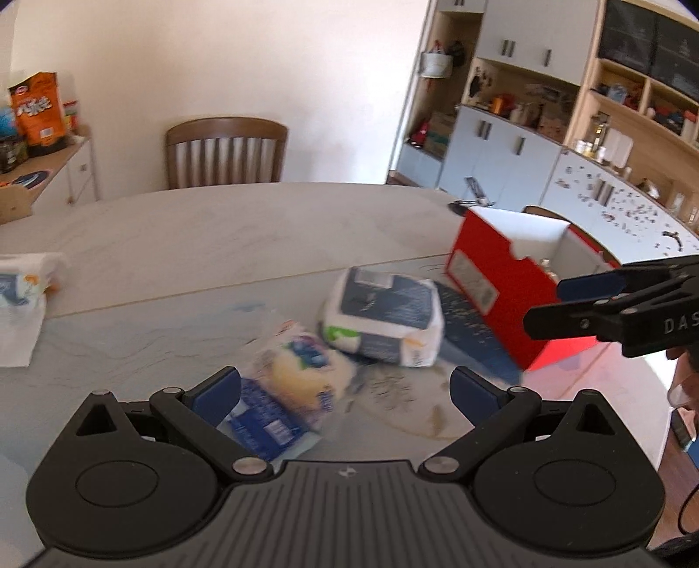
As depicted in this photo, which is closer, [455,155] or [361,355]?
[361,355]

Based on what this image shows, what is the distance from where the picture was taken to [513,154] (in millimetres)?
2026

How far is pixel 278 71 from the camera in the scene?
0.990 metres

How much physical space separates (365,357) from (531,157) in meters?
2.281

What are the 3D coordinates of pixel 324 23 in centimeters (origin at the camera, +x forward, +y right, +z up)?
(92.2, -8.4, 101.0)

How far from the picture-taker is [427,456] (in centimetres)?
24.1

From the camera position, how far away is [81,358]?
233 mm

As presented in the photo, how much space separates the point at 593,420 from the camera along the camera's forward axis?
6.6cm

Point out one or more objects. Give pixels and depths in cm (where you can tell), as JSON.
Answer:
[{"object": "glass-topped table", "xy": [174, 236]}, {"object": "open red box", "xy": [501, 288], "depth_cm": 37.5}]

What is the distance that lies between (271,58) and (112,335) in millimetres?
1120

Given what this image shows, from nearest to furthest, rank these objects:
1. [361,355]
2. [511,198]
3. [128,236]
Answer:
[361,355] < [128,236] < [511,198]

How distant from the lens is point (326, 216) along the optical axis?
546 mm

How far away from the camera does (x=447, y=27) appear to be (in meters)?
2.321

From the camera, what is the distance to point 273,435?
0.218 meters

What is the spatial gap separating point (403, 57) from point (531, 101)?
162.7 cm

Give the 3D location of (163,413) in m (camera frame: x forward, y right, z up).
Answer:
(0.075, -0.051, -0.034)

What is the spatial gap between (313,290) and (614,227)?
80.56 inches

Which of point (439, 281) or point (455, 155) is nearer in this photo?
point (439, 281)
